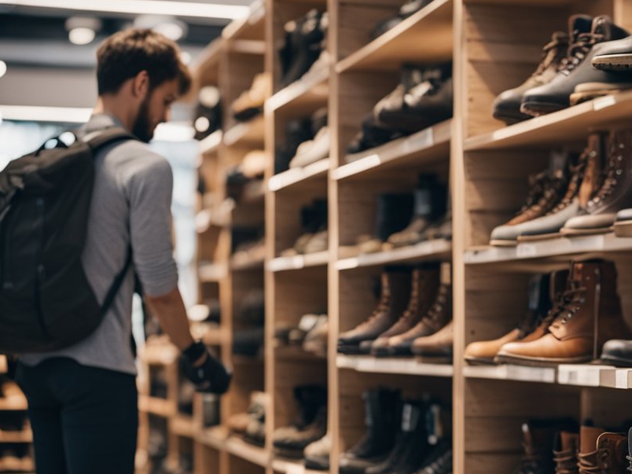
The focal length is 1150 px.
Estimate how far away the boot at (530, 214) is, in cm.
280.1
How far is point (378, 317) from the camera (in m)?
3.93
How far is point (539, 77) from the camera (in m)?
2.92
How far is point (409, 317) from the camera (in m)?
3.77
